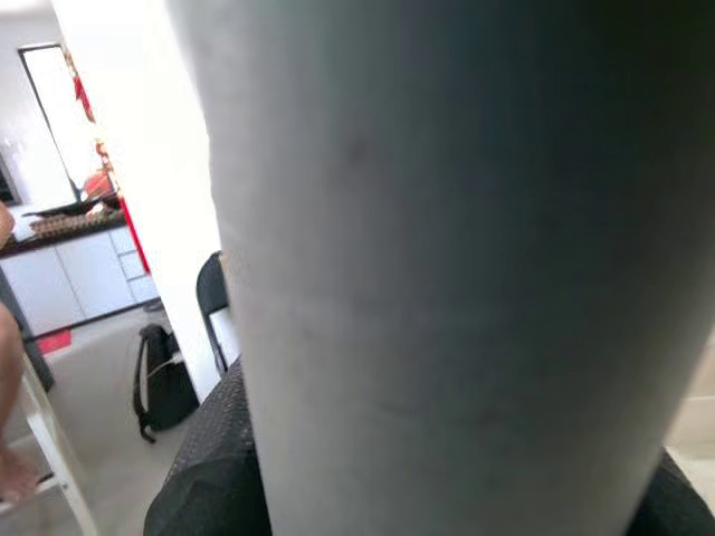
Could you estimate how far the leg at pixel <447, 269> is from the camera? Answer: 47 millimeters
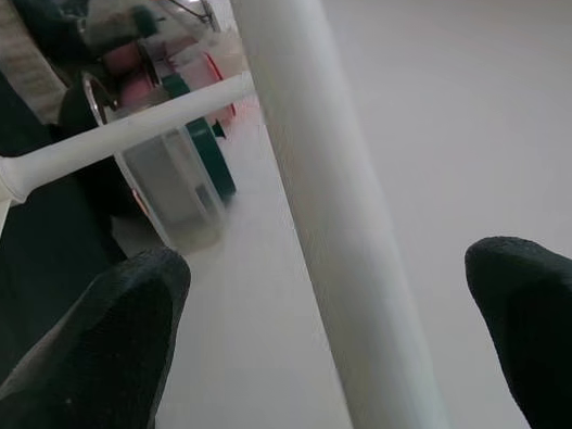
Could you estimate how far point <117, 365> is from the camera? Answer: 70 millimeters
